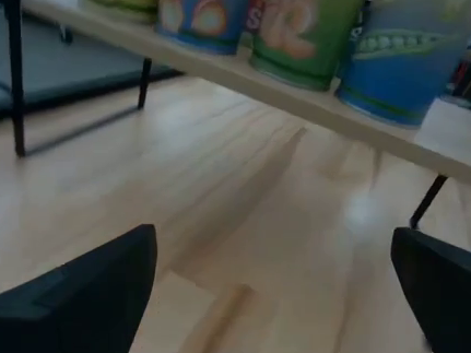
Q: Aligning with the green-label can near (x=309, y=13). Lateral correction? Vertical correction, in mm? No need to be exact.
A: 27 millimeters right, 81 millimeters up
